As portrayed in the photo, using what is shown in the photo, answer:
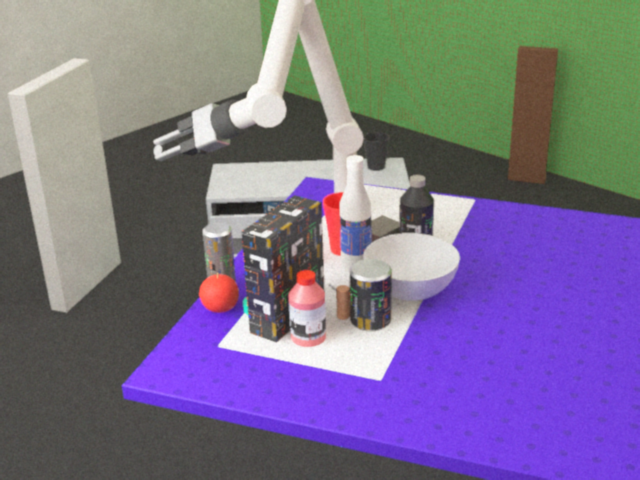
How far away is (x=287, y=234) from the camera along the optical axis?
1.520 m

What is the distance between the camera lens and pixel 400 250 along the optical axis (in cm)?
176.7

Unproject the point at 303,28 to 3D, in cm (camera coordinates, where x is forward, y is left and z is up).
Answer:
(176.8, 3.2, 41.2)

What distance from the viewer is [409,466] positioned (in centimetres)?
254.9

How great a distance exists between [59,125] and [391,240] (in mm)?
1729

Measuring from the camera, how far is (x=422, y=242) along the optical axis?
1760mm

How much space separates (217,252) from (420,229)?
41.5 cm

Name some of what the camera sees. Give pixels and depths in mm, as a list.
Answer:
- can (370, 294): 1557 mm

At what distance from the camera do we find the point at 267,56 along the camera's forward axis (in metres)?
1.692

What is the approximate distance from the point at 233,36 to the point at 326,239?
137.09 inches

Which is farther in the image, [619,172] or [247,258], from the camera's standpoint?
[619,172]

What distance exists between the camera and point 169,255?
3648 mm

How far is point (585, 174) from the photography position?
410.8cm

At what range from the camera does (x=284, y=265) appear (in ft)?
5.037

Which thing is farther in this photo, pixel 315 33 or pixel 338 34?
pixel 338 34

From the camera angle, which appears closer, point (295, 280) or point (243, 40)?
point (295, 280)

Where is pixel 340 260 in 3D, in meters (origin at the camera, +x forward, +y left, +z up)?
(1.822, -0.041, -0.041)

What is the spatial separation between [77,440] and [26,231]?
1.441 meters
